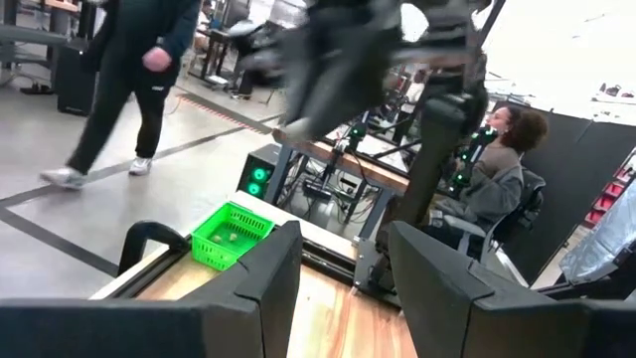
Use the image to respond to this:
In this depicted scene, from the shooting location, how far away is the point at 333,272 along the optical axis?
2.185ft

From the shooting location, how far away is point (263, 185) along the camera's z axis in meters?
2.264

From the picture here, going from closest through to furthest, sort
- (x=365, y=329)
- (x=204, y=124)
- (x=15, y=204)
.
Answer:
(x=365, y=329), (x=15, y=204), (x=204, y=124)

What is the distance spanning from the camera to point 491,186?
1793mm

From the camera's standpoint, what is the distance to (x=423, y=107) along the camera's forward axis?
0.506 metres

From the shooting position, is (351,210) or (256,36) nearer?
(256,36)

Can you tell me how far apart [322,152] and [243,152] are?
7.060ft

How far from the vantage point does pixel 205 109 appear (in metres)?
4.460

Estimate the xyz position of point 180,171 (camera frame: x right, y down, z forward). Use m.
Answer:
(-1.157, -0.084, 2.660)

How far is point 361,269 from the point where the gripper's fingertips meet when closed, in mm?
606

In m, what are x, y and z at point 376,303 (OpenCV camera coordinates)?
(0.112, 0.244, 0.642)

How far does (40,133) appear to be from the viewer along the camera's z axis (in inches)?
92.57

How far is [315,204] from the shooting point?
278.6 centimetres

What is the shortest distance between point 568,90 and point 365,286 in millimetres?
5018

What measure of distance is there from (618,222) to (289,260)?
3.087 meters

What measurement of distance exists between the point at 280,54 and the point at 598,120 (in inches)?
154.40

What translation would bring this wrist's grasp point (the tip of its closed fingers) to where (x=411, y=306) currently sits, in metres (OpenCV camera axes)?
(0.015, 0.015, -0.022)

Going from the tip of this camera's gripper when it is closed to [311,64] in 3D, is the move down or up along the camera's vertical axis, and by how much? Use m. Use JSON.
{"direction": "up", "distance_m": 0.097}

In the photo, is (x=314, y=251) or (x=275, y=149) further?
(x=275, y=149)

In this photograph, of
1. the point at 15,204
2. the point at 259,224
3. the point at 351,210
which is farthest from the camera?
the point at 351,210

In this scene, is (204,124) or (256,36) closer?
(256,36)

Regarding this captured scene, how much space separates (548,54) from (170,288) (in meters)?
5.174

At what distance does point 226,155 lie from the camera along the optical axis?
333.1cm

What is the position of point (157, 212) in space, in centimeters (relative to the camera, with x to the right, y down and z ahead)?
(-104.4, 19.7, 205.9)

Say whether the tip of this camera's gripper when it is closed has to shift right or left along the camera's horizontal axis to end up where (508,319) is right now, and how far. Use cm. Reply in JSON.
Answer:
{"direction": "right", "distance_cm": 2.0}

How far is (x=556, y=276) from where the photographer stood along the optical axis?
2.846 metres

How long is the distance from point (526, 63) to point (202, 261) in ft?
16.619
